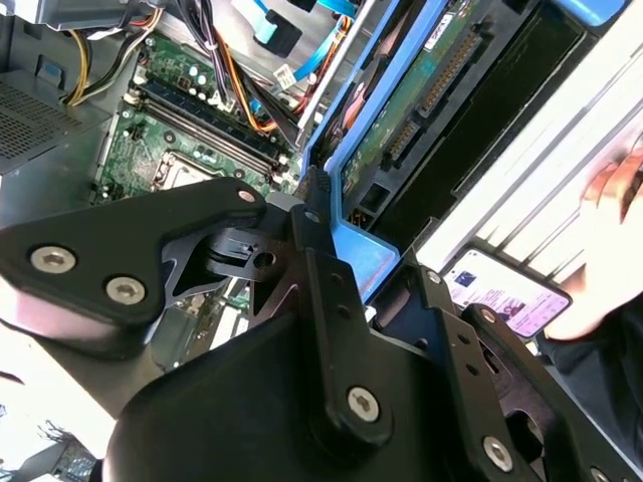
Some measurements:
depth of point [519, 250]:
45.4 centimeters
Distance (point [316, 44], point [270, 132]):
8.7 centimeters
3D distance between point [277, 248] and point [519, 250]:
42.3 centimeters
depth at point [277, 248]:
10.7 centimeters
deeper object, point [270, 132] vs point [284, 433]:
point [270, 132]
